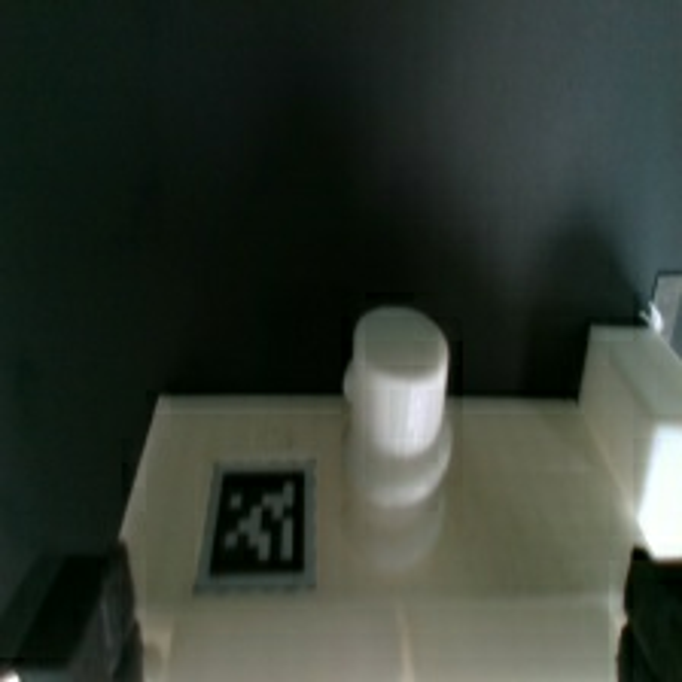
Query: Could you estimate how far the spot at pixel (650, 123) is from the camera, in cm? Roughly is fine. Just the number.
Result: 13
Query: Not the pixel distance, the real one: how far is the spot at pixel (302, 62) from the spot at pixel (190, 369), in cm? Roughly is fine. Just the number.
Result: 6
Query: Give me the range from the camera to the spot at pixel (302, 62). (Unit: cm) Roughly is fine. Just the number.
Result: 11
